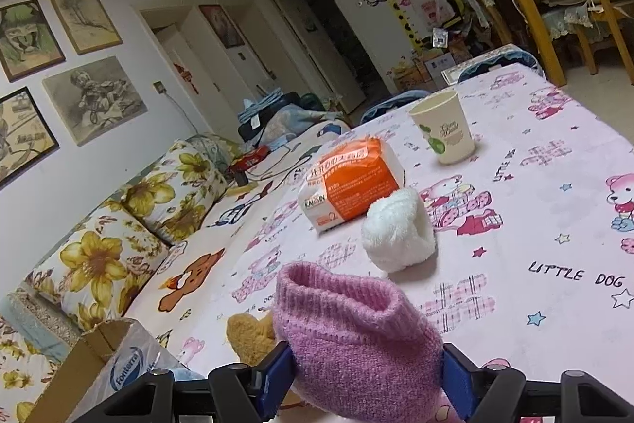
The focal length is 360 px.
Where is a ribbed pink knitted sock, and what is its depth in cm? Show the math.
Position in the image: (367, 355)
Endpoints: (274, 328), (440, 365)
Span in pixels = sqrt((440 - 274)^2 + (365 - 328)^2) = 170 px
Physical span: about 5.5 cm
Distance from the camera = focal length * physical span / span in pixels = 360 * 5.5 / 170 = 11.6 cm
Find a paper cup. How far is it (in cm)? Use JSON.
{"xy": [438, 115], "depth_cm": 35.1}
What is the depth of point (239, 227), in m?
0.987
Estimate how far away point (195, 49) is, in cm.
221.1
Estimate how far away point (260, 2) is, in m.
2.913
